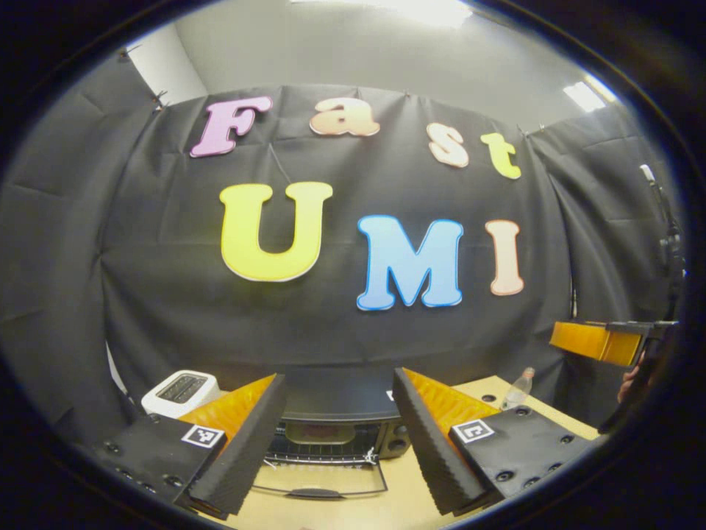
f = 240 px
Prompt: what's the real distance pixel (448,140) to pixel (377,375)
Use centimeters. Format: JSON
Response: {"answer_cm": 100.0}

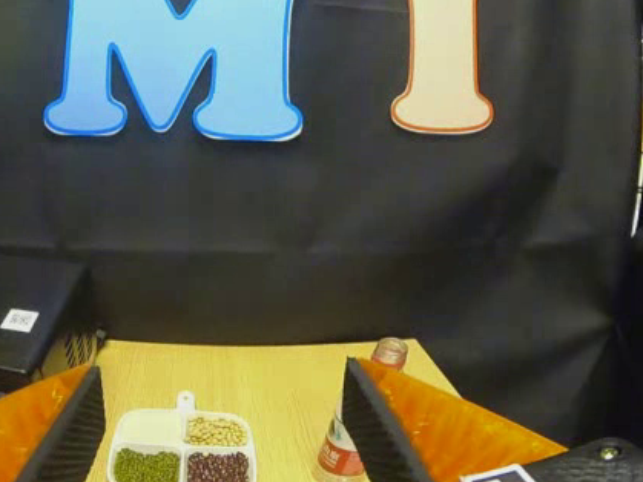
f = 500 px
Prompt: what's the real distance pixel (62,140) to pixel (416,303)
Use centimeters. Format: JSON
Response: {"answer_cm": 56.5}

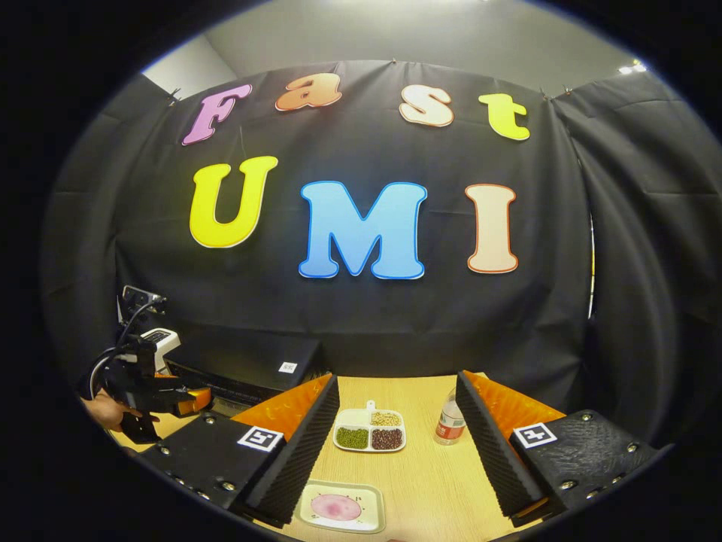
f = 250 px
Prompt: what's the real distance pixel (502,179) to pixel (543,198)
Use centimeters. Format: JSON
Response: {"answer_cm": 15.7}

